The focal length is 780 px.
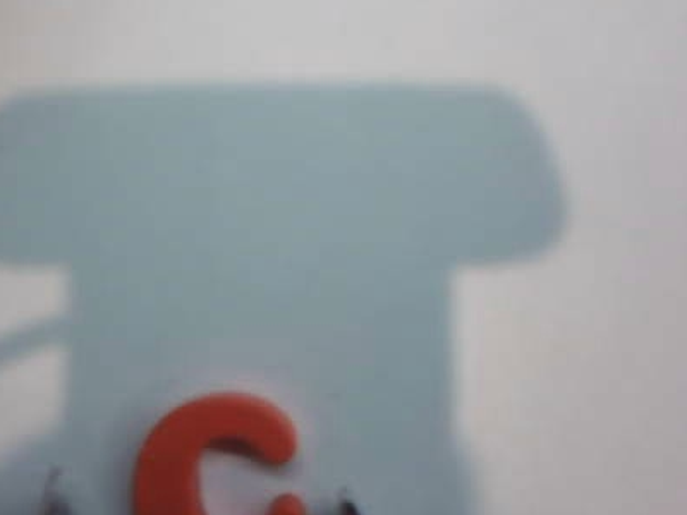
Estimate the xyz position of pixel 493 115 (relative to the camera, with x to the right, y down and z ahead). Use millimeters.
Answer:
(20, -19, 104)

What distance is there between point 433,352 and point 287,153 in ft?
0.106

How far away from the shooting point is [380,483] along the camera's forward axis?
0.103 metres

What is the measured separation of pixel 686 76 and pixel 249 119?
0.186 feet

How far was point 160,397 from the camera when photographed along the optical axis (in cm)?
10.2

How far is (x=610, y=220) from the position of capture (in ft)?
0.342

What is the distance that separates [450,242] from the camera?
10.4 centimetres

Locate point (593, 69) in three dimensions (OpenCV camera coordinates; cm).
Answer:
(3.2, -2.5, 10.4)

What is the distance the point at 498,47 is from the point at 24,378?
76 millimetres

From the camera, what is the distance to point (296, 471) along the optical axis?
0.103 metres

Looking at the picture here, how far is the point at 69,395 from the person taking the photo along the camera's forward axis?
0.102 metres

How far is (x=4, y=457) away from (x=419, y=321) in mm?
57

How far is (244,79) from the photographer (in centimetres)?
10.3

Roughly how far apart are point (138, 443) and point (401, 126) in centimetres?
5.4

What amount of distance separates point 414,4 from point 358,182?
25 mm

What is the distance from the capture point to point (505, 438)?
104 millimetres

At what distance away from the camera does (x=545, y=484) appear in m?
0.104

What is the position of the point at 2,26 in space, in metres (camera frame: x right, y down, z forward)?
(-0.046, -0.031, 0.102)
